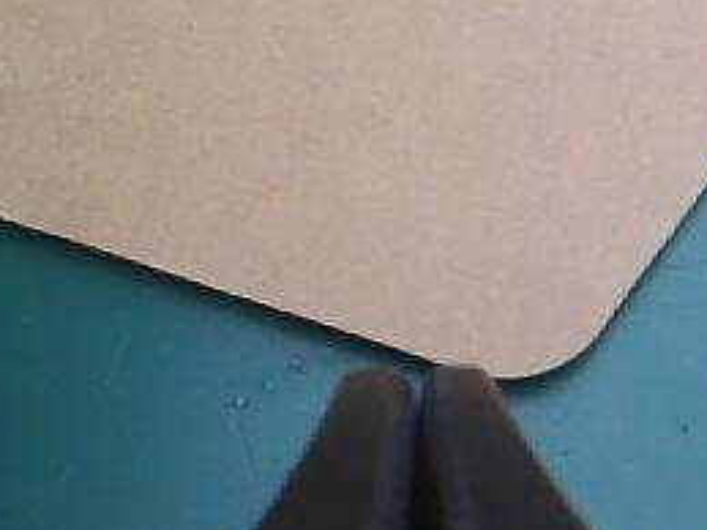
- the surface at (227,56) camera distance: 0.23 m.
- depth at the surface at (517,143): 0.22 m.
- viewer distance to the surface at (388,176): 0.22 m.
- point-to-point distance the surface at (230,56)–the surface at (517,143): 0.05 m.
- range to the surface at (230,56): 0.23 m.
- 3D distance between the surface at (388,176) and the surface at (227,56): 0.04 m.
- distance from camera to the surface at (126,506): 0.22 m.
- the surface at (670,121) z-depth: 0.21 m.
